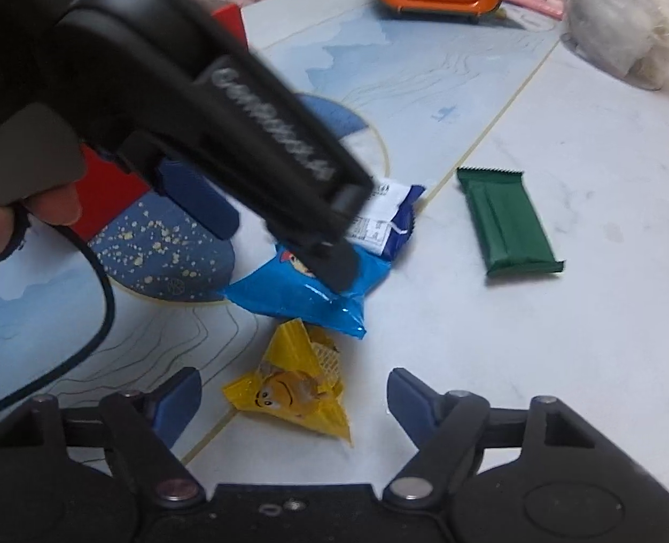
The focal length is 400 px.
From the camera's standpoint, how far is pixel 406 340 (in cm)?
20.4

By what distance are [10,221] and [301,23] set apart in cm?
50.3

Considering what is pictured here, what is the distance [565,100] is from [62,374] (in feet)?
1.656

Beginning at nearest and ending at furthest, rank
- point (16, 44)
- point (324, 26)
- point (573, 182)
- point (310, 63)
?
point (16, 44) → point (573, 182) → point (310, 63) → point (324, 26)

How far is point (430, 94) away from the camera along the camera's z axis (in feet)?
1.127

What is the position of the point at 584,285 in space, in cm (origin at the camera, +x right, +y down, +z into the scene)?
(15.9, 0.8, 21.6)

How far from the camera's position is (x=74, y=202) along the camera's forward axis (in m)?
0.114

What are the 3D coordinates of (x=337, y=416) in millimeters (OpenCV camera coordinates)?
(2, 60, 158)

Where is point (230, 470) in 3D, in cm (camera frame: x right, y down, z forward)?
(-4.8, 9.4, 16.7)

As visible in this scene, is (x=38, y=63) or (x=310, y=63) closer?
(x=38, y=63)

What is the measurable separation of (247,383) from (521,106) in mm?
346

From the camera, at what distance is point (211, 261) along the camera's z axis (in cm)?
24.0

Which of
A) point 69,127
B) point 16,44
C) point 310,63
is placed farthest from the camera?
point 310,63

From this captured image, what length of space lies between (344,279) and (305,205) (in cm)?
6.1

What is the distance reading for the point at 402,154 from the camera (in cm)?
29.1

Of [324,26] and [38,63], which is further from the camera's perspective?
[324,26]

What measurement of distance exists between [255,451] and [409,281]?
0.124 m

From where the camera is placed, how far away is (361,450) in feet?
0.562

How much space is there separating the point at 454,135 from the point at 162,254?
24.2 centimetres

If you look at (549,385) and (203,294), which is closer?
(549,385)

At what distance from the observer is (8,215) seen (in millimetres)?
96

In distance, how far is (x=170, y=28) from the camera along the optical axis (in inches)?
2.45

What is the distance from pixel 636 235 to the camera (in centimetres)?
23.7
